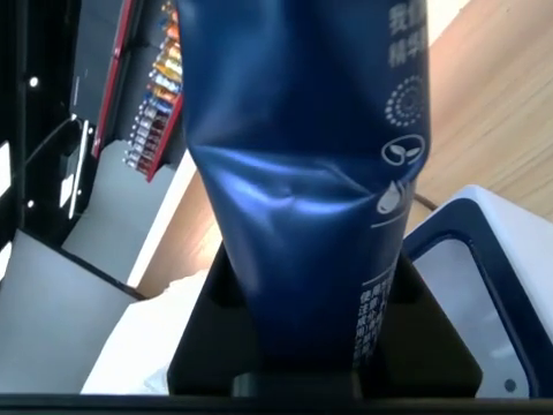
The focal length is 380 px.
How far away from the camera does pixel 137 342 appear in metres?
0.32

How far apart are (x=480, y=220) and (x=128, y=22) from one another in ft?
6.49

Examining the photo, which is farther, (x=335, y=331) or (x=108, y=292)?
(x=108, y=292)

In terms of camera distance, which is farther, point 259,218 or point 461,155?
point 461,155

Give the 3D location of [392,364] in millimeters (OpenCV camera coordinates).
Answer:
(20, 27, 66)

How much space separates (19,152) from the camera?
141.18 inches

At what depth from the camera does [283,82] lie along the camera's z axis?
1.75 inches

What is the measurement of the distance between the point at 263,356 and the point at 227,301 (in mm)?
16

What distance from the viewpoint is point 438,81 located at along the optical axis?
1.200ft

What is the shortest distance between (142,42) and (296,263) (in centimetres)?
209.9

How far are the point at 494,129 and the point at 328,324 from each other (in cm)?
26.5

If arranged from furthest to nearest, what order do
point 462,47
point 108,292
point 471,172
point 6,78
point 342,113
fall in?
point 6,78, point 108,292, point 462,47, point 471,172, point 342,113

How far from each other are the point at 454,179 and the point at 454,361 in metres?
0.24

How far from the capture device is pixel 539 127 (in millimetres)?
231

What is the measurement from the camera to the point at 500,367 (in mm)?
116

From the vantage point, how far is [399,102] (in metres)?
0.05

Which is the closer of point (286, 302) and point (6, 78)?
point (286, 302)

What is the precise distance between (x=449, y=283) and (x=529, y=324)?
3.6 cm

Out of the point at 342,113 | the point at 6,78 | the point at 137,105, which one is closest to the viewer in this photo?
the point at 342,113

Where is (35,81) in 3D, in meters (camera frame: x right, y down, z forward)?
(-2.206, -1.155, 3.432)

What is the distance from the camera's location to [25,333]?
0.74 metres

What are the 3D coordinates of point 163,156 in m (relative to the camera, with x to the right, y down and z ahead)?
(-0.647, -0.293, 2.157)

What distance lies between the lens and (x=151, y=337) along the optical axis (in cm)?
31.5
